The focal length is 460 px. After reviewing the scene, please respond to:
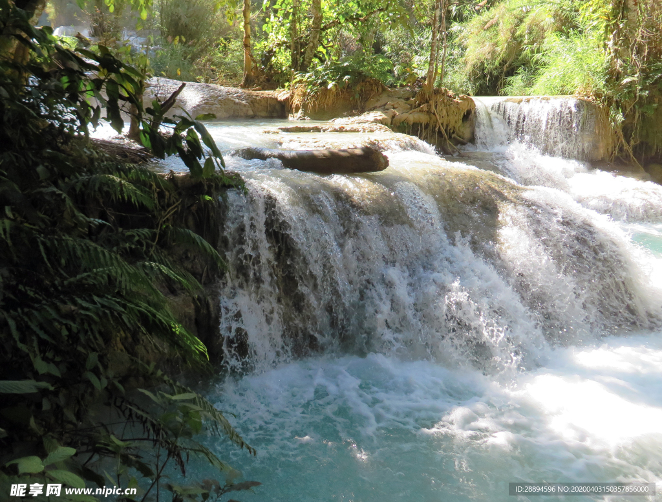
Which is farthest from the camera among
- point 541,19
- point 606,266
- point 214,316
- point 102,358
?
point 541,19

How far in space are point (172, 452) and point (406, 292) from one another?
10.2 feet

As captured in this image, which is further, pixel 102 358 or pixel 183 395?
pixel 102 358

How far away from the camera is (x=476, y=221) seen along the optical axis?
5414mm

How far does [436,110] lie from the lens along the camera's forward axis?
30.8ft

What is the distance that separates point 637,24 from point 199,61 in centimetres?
1202

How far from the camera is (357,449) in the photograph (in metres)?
3.03

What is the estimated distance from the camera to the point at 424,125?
941cm

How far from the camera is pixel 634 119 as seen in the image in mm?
9750

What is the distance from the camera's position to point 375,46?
18.3 metres

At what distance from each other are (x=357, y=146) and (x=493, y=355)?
3372mm

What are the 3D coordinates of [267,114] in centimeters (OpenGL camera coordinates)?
(-150, 324, -1087)

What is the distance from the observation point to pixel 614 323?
4875 mm

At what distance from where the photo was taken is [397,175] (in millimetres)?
5664

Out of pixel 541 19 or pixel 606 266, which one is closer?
pixel 606 266

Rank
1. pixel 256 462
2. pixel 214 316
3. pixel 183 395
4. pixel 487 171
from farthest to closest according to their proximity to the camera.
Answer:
pixel 487 171 > pixel 214 316 > pixel 256 462 > pixel 183 395

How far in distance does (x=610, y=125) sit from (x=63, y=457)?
1127 cm

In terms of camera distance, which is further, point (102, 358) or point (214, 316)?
point (214, 316)

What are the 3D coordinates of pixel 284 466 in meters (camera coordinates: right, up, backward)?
(-0.29, -1.34, -2.84)

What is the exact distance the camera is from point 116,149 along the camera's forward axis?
12.5 feet

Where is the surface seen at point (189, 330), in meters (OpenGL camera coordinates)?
(-1.11, -0.62, -3.58)

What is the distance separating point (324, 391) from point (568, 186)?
741 cm

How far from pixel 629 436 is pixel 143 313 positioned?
11.0ft
